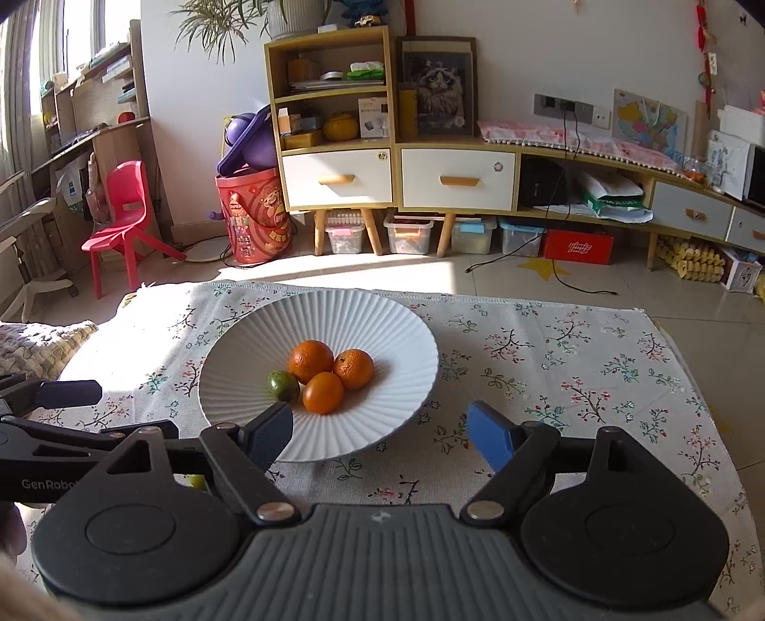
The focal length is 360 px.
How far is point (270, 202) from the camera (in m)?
1.205
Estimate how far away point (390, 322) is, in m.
0.346
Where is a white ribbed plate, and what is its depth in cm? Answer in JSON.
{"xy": [338, 317], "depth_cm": 36.6}
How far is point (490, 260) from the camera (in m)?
1.211
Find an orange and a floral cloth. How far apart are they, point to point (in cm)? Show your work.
Orange: pixel (354, 365), depth ≈ 29.8 cm
Floral cloth: pixel (577, 369), depth ≈ 32.6 cm
Offset across the image ≈ 22.7 cm
Depth offset = 32.6 - 29.8 = 2.8 cm
Total distance = √(offset across the image² + depth offset²) = √(22.7² + 2.8²) = 22.9 cm
